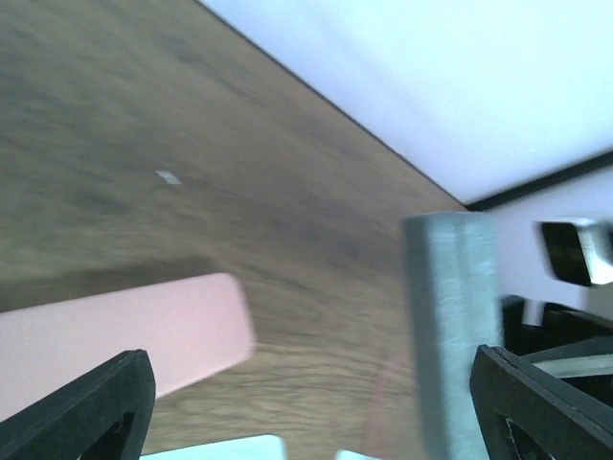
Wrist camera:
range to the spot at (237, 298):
28.9 centimetres
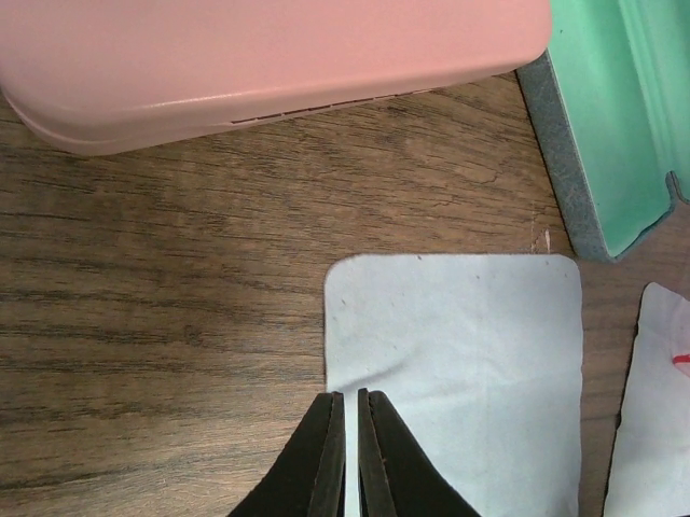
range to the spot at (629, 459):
22.2 centimetres
